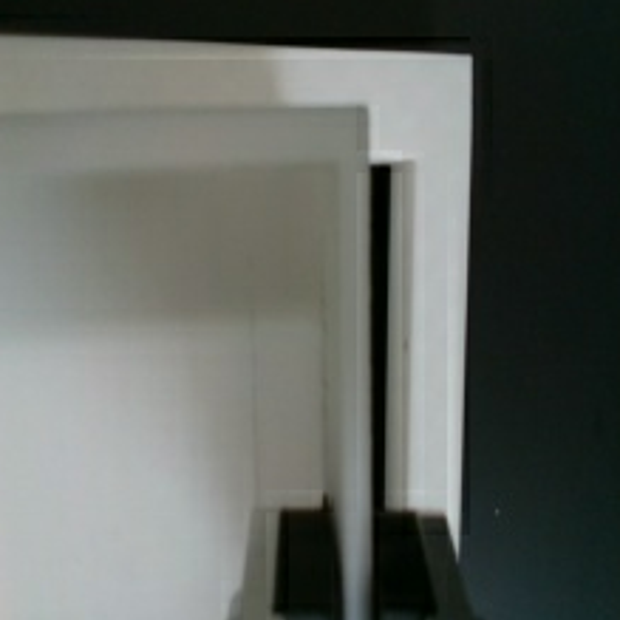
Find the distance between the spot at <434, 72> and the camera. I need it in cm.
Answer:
Around 15.4cm.
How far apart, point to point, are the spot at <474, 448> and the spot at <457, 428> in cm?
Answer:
Around 3.7cm.
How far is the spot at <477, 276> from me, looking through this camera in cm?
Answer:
Around 19.0cm.
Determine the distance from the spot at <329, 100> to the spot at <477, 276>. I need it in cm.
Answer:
Around 8.5cm.
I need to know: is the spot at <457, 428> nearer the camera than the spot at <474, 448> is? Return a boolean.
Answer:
True
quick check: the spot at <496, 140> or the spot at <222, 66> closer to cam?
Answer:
The spot at <222, 66>.
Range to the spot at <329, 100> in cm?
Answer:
Around 14.4cm.
